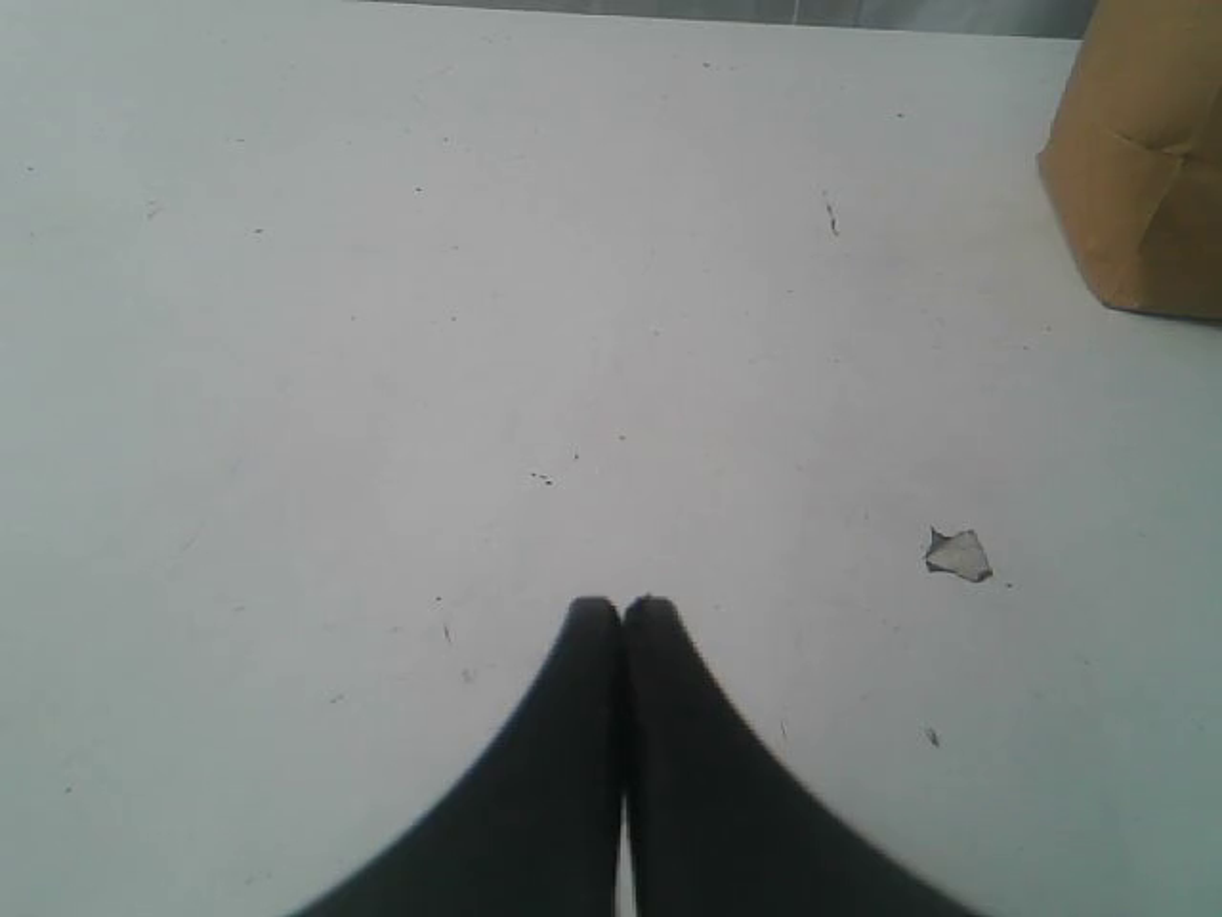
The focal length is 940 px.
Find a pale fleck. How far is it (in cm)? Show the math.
Location: (959, 554)
Edges: (925, 553), (986, 556)
Apparent span = √((986 − 925)² + (556 − 553)²) = 61 px
True span ≈ 1.9 cm
Distance = focal length × true span / apparent span = 940 × 1.9 / 61 = 29.3 cm
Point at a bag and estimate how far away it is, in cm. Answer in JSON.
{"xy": [1146, 172], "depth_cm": 36.9}
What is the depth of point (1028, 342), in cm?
38.8
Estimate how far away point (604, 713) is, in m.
0.088
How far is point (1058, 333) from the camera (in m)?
0.393
